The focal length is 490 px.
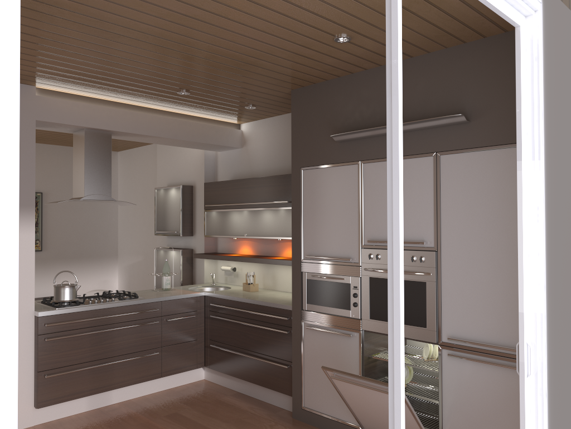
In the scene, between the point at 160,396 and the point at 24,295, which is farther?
the point at 160,396

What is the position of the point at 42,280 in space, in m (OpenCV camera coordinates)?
(-3.32, 0.90, 6.76)

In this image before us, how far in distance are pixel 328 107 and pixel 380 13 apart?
1244 mm

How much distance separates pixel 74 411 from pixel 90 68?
279 cm

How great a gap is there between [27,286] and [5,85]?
366 cm

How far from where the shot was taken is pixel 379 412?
3.22 m

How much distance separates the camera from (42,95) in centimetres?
403

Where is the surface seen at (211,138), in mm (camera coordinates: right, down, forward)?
(-776, -799, 5191)

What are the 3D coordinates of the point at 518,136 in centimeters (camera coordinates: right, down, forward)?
(105, -35, 223)

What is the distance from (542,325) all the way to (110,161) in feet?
12.1

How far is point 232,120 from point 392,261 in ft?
13.4

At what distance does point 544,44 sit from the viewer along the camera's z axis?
2283 mm

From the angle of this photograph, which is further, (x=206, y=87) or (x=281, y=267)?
(x=281, y=267)

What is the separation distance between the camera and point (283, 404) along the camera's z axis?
14.0 ft

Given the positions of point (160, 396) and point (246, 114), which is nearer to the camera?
point (160, 396)

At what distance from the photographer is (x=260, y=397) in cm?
447

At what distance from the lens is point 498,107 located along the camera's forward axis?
2.90 metres

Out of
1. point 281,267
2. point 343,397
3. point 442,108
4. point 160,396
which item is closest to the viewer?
point 442,108

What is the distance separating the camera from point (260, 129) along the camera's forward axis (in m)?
5.28

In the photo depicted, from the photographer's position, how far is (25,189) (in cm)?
390

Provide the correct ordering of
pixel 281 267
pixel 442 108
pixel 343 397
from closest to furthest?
pixel 442 108
pixel 343 397
pixel 281 267

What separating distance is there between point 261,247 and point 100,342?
1.83 m

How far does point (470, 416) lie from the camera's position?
9.87 feet
